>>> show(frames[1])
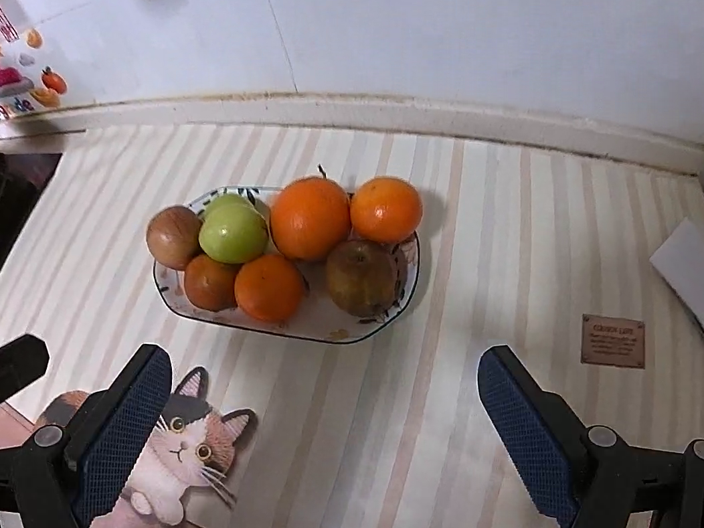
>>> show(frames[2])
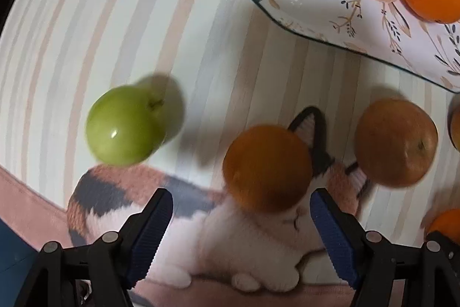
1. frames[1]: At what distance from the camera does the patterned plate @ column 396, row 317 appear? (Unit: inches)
The z-distance from the camera to the patterned plate @ column 396, row 317 is 13.4in.
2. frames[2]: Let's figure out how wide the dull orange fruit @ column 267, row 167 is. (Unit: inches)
Edge to edge, the dull orange fruit @ column 267, row 167 spans 2.0in.
